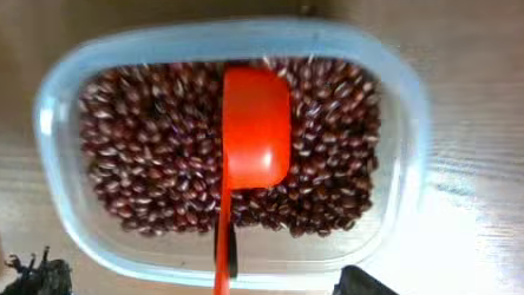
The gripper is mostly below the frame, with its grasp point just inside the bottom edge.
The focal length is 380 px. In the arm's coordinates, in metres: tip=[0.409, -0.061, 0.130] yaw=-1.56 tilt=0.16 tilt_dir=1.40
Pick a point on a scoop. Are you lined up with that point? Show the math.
Scoop: at (255, 143)
Spot straight below the gripper: (236, 153)
Gap right in the picture ≈ 0.008 m
Gap up in the picture ≈ 0.005 m
Picture right, in the arm's axes = (cos(yaw), sin(yaw)) = (cos(-1.56), sin(-1.56)) = (0.011, -1.000)
Picture up, in the arm's axes = (-sin(yaw), cos(yaw)) = (1.000, 0.011)
Move = gap right * picture right + gap up * picture up = 0.008 * (0.011, -1.000) + 0.005 * (1.000, 0.011) = (0.005, -0.008) m
New position = tip + move = (0.409, -0.061) + (0.005, -0.008) = (0.414, -0.069) m
Distance to move = sqrt(0.005^2 + (-0.008)^2) = 0.009 m
Lined up (within 0.02 m)? 0.009 < 0.02, so yes
